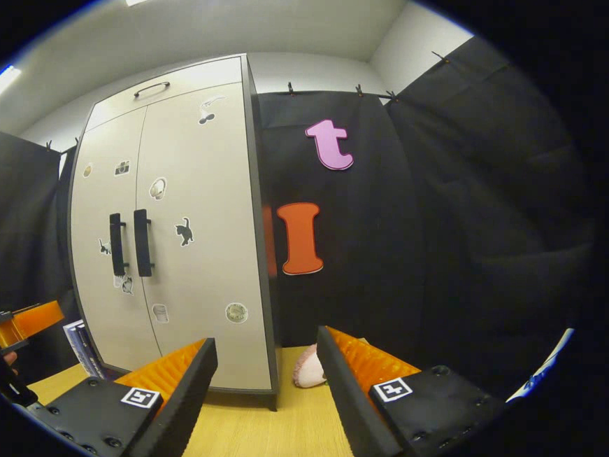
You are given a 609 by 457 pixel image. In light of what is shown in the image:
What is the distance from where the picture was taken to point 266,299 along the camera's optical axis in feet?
1.262

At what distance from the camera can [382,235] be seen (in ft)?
3.046

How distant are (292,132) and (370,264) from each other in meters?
0.733

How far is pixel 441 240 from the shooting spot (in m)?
0.851

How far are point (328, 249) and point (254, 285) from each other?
55.6cm

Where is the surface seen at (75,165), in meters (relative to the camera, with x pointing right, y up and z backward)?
(-0.621, 0.226, -0.352)

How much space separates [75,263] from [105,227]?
0.567ft

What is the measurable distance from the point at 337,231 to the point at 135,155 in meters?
0.772

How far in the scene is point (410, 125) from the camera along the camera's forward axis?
939 millimetres

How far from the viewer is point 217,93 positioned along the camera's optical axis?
41.3 cm

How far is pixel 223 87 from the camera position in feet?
1.367

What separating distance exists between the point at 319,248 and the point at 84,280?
2.741ft

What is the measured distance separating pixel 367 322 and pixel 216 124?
39.60 inches

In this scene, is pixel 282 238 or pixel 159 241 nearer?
pixel 159 241

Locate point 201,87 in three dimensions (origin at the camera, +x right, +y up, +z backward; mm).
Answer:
(-232, 411, -413)

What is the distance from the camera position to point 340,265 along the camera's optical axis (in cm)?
91.0

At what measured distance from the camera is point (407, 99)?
918mm

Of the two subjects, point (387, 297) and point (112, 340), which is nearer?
point (112, 340)

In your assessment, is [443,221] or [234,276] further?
[443,221]

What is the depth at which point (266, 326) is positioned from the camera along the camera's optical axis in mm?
382

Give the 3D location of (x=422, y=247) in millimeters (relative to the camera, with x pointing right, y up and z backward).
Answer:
(549, -87, -924)
